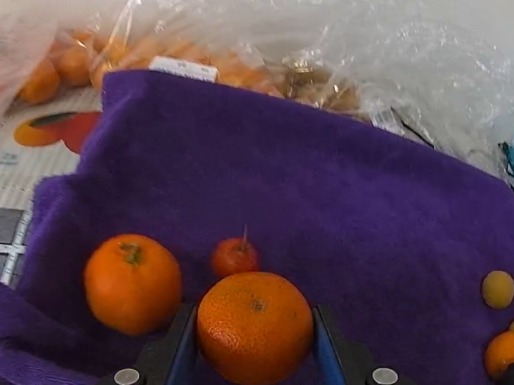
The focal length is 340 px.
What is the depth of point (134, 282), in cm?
12.0
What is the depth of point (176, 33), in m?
0.24
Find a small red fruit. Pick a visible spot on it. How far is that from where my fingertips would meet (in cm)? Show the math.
Where the fingertips would meet: at (254, 315), depth ≈ 13.1 cm
Small red fruit: at (234, 256), depth ≈ 15.6 cm
Ahead = object depth − fingertip depth = 15.6 − 13.1 = 2.5 cm
Right of the fingertips ≈ -1.0 cm
Down from the fingertips ≈ -2.1 cm
Straight-line distance = √(ahead² + right² + down²) = √(2.5² + (-1.0)² + (-2.1)²) = 3.4 cm
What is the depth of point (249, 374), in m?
0.10
